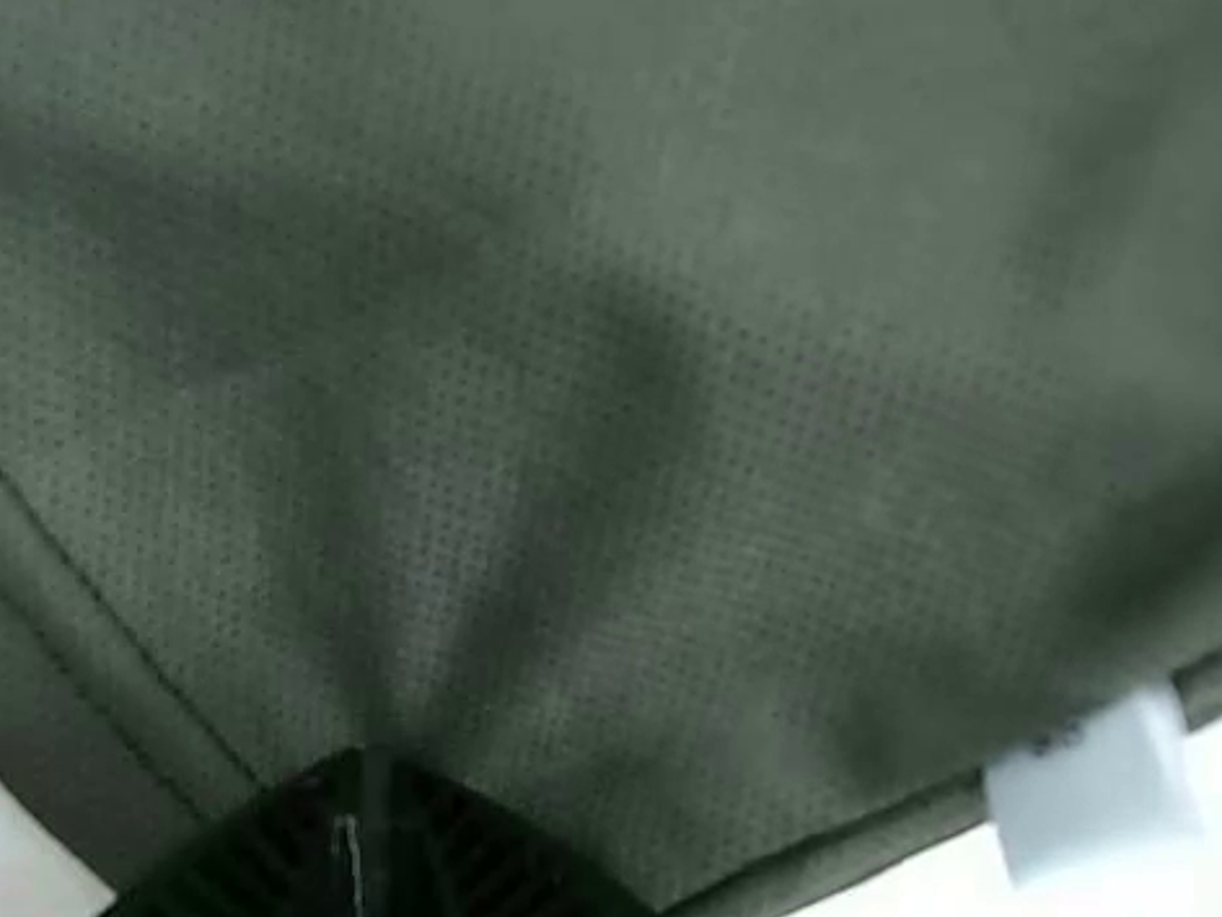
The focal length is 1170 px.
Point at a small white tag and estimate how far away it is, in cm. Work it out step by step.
Pixel: (1093, 786)
Edges: (1073, 726), (1115, 851)
Size in the image = sqrt((1115 - 1073)^2 + (851 - 726)^2) = 132 px
True size ≈ 1.3 cm
Depth = focal length * true size / size in the image = 1170 * 1.3 / 132 = 11.5 cm
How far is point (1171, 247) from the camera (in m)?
0.11
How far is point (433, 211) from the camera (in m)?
0.11
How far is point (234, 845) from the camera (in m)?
0.11
